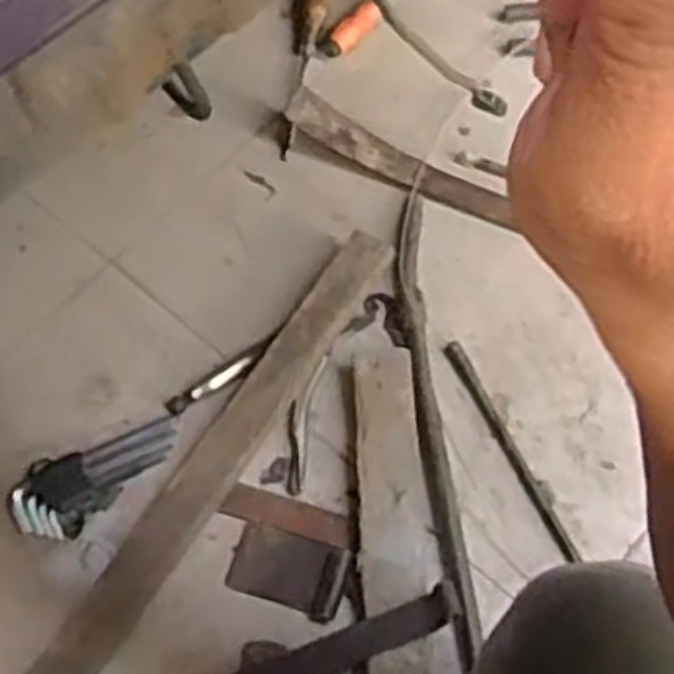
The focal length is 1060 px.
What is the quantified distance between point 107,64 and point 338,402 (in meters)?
0.423

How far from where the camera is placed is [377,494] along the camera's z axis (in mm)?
953

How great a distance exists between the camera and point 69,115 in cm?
70.3

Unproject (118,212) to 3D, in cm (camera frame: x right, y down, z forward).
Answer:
(-23.1, -13.3, 115.7)

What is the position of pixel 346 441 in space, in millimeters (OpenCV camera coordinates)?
(10, 98, 993)

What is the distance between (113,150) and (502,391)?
1.652 ft

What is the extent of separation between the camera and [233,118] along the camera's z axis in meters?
1.176

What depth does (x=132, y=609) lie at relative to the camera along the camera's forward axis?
0.948 m

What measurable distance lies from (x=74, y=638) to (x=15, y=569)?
0.287 feet

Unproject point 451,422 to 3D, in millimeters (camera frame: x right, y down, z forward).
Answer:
(109, 81, 996)

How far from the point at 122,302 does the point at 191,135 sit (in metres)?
0.210

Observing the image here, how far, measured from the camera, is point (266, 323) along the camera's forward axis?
106.2 cm

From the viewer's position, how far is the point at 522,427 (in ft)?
3.278

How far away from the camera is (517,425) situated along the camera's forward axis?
1.002 metres

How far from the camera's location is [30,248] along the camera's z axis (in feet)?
3.726

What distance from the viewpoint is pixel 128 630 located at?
943 mm

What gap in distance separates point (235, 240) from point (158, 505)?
11.63 inches

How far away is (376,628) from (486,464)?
185 mm
